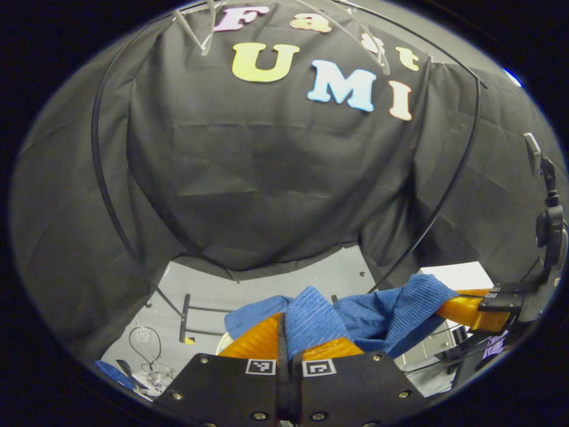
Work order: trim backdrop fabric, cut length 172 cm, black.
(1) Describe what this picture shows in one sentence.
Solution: A wide-angle view shows orange-fingered grippers at a piece of blue fabric over a grey surface, with a dark cloth backdrop decorated with colorful letters behind it.
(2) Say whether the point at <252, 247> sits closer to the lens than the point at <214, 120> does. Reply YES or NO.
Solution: NO
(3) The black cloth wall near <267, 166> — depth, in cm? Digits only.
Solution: 74.8
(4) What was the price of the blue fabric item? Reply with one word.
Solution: Unknown
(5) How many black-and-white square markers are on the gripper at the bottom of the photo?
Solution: Two markers
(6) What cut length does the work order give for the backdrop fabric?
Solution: The work order gives a cut length of 172 cm.
